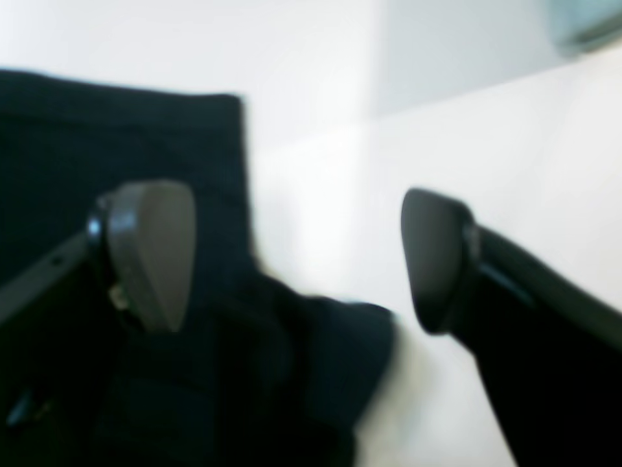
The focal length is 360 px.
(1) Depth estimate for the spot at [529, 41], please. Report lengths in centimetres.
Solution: 23.3 centimetres.
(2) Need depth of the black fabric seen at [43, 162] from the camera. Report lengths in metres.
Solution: 0.165 metres.
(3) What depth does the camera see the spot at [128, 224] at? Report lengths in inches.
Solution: 2.7 inches.
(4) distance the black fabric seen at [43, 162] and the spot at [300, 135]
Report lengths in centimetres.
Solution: 12.8 centimetres.
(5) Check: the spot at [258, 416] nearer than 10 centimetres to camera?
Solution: Nope.
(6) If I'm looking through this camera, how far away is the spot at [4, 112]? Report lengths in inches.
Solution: 6.3 inches.
